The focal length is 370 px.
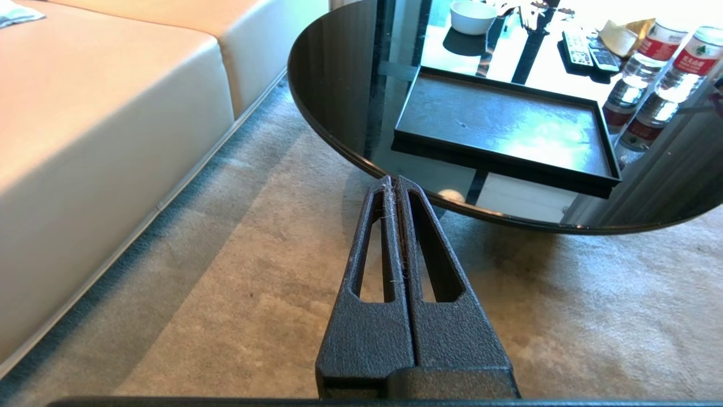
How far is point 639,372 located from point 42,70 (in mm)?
1409

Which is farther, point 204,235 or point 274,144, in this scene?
point 274,144

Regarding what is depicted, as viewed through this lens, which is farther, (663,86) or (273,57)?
(273,57)

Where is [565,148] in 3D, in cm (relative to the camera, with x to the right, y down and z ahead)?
(34.2, -10.3, 61.1)

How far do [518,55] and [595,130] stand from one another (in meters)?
0.320

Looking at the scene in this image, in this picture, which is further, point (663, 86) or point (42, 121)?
point (663, 86)

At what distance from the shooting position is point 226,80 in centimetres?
101.6

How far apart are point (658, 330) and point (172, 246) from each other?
1.236 meters

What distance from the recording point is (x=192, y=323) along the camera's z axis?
2.731 ft

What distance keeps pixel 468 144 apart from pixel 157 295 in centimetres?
77.9

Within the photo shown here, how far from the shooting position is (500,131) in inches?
25.10

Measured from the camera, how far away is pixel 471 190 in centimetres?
53.8

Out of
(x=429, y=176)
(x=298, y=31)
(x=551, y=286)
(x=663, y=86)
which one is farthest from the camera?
(x=298, y=31)

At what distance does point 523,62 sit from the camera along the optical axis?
84.4 centimetres

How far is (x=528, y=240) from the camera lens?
3.408 ft

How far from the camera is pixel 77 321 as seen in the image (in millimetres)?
822

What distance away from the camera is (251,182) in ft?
3.776

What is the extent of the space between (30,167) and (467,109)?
0.717m

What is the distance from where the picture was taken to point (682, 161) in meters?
0.613

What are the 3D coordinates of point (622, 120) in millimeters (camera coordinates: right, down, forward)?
(502, -173, 699)

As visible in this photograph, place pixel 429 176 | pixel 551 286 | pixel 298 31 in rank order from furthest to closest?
pixel 298 31 > pixel 551 286 > pixel 429 176

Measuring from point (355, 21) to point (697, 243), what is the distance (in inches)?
45.80

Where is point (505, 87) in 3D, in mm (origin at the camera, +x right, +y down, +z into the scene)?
(290, -245, 734)
